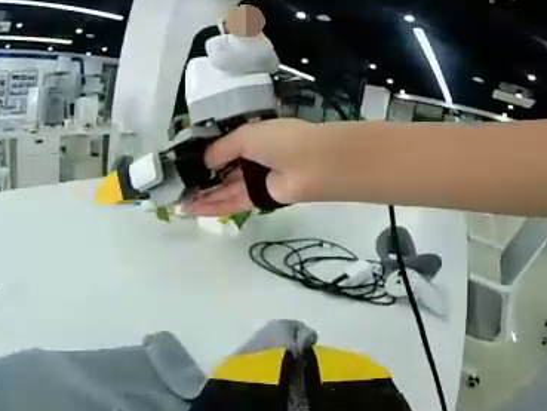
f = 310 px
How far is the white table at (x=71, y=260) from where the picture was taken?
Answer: about 0.49 m
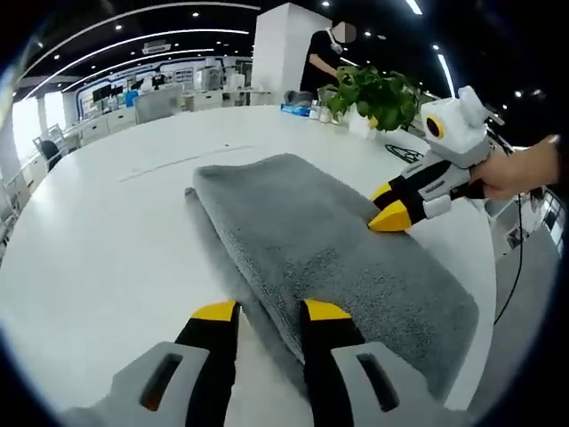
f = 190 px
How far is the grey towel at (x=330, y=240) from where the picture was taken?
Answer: about 0.17 m
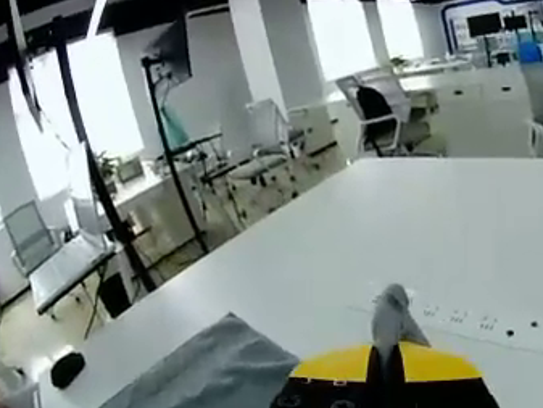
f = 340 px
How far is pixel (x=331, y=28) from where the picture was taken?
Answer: about 5.28 m
